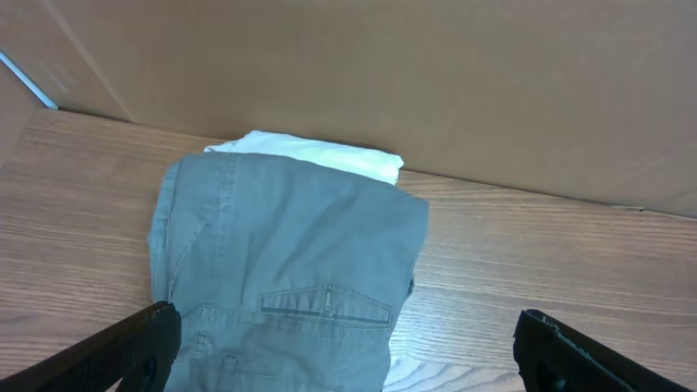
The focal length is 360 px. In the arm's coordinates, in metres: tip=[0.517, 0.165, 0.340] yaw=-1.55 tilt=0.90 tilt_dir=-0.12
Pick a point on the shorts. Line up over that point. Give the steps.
Shorts: at (289, 261)
Where the gripper would land: (298, 349)
Gap right in the picture: about -0.015 m
Gap up in the picture: about 0.078 m
Picture right, in the arm's axes = (cos(yaw), sin(yaw)) = (cos(-1.55), sin(-1.55)) = (0.021, -1.000)
Picture up, in the arm's axes = (-sin(yaw), cos(yaw)) = (1.000, 0.021)
Move = gap right * picture right + gap up * picture up = -0.015 * (0.021, -1.000) + 0.078 * (1.000, 0.021) = (0.078, 0.017) m
New position = tip + move = (0.517, 0.165) + (0.078, 0.017) = (0.595, 0.182) m
Distance to move = sqrt(0.078^2 + 0.017^2) = 0.080 m
Lined up to begin with (within 0.02 m)? 0.080 >= 0.02, so no
